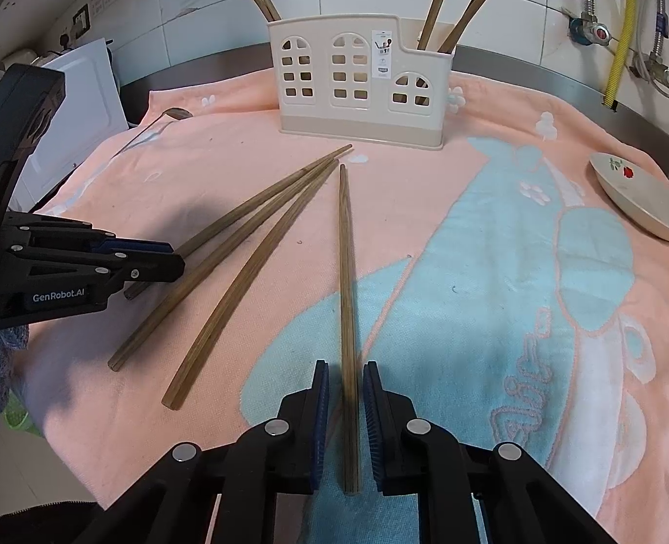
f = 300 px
estimated 3D distance, the spot at (309, 152) to the spot at (111, 156) (millimeters) = 343
3D dist the spot at (471, 138) to the spot at (281, 164) (millimeters) = 235
camera range to the spot at (281, 164) (millimeters) = 269
camera depth of the spot at (471, 138) (millimeters) = 319
closer to camera (the spot at (514, 198) vs the spot at (111, 156)) = spot at (514, 198)
farther target (the spot at (275, 424), the spot at (554, 163)) = spot at (554, 163)
estimated depth of the spot at (309, 152) (millimeters) = 285
